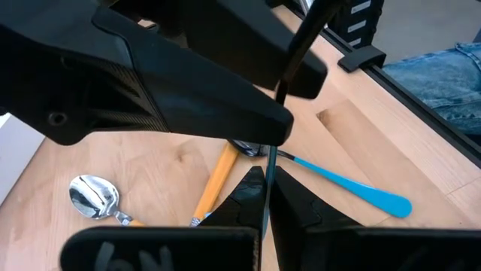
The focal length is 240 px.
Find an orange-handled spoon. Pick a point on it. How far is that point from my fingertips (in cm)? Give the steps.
Where the fingertips would meet: at (265, 180), depth ≈ 11.0 cm
Orange-handled spoon: at (214, 177), depth ≈ 25.8 cm
Ahead = object depth - fingertip depth = 25.8 - 11.0 = 14.8 cm
Right of the fingertips ≈ -4.0 cm
Down from the fingertips ≈ 2.3 cm
Distance = √(ahead² + right² + down²) = √(14.8² + (-4.0)² + 2.3²) = 15.5 cm
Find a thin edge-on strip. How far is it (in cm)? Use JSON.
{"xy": [269, 176], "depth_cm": 9.5}
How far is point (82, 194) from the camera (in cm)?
26.2
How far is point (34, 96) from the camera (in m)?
0.070
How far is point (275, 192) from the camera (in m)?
0.088
